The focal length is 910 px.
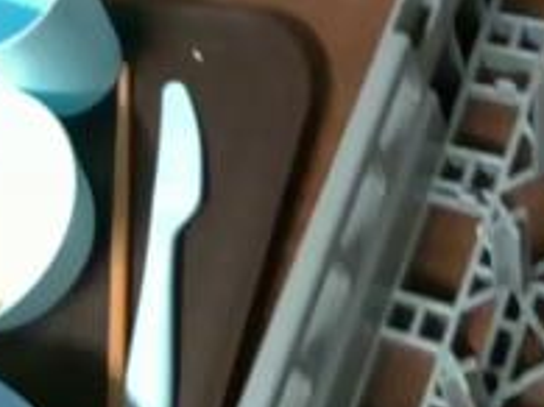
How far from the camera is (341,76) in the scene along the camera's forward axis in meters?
0.43

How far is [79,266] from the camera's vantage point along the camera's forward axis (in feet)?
1.36

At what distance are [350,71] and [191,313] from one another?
13.6 centimetres

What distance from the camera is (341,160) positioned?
1.003 feet

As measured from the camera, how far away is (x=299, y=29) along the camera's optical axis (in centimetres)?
44.7

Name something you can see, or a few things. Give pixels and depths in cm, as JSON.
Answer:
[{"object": "light blue utensil", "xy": [154, 257], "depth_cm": 41.1}]

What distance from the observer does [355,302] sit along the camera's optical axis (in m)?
0.33

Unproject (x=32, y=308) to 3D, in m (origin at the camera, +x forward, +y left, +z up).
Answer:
(0.401, 0.107, -0.047)

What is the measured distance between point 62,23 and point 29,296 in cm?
11.9

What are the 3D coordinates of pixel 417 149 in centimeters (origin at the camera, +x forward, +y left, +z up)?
(35.1, -5.6, 2.1)

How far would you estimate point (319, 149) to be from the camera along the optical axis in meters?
0.42

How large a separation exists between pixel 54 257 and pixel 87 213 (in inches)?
1.39

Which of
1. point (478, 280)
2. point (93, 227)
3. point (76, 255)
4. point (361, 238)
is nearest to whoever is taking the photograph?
point (361, 238)

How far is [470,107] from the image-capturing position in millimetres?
397

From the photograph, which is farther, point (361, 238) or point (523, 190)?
point (523, 190)

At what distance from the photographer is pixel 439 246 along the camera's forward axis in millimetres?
380

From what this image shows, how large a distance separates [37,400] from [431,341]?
0.18m

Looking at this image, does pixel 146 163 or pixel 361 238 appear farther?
pixel 146 163
